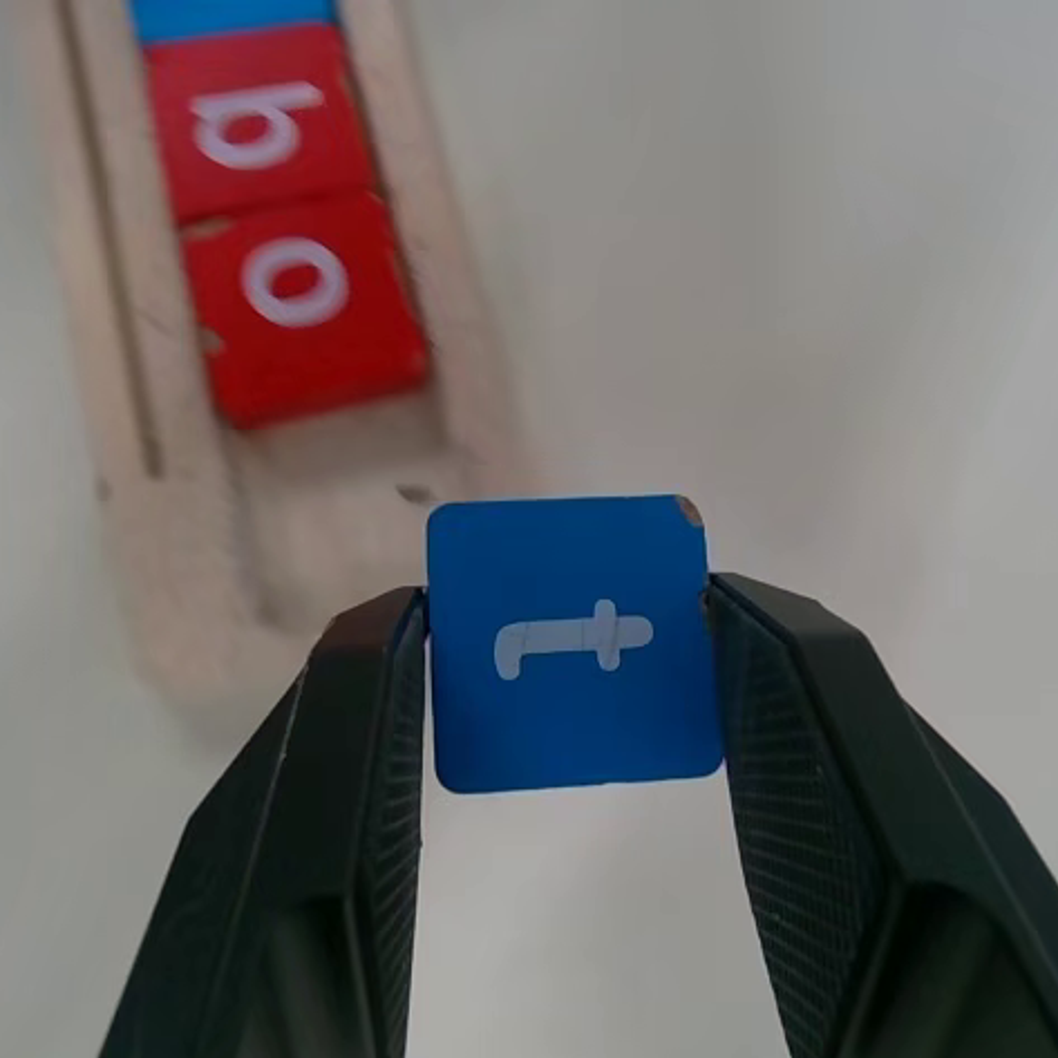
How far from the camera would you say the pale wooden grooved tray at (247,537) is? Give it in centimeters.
approximately 13.4 centimeters
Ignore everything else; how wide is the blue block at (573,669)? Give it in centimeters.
approximately 3.0 centimeters
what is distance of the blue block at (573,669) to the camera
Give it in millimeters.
approximately 95 millimeters
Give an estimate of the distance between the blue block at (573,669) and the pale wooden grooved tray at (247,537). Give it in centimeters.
approximately 6.3 centimeters
